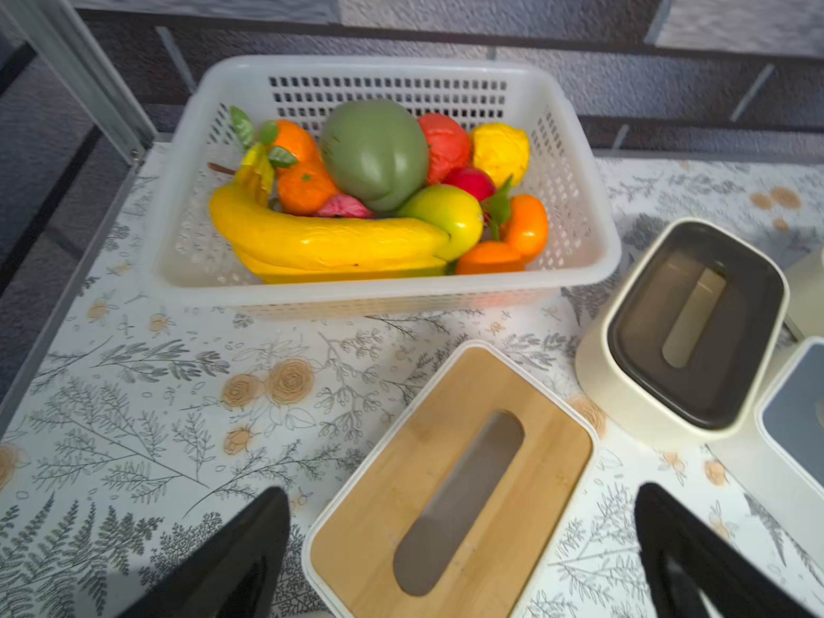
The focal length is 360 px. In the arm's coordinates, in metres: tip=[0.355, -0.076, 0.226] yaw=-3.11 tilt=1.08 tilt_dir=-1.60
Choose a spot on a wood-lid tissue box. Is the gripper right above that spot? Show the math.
Wood-lid tissue box: at (384, 505)
Where the gripper would land: (428, 537)
Error right in the picture ≈ -0.029 m
Error up in the picture ≈ 0.016 m
Picture right, in the arm's axes = (cos(yaw), sin(yaw)) = (cos(-3.11), sin(-3.11)) = (-1.000, -0.032)
Picture up, in the arm's axes = (-sin(yaw), cos(yaw)) = (0.032, -1.000)
Move = error right × picture right + error up × picture up = -0.029 × (-1.000, -0.032) + 0.016 × (0.032, -1.000) = (0.030, -0.015) m
New position = tip + move = (0.355, -0.076) + (0.030, -0.015) = (0.385, -0.091) m
Distance to move = √(0.030² + (-0.015)²) = 0.034 m
Lined up (within 0.02 m)? 0.034 ≥ 0.02, so no
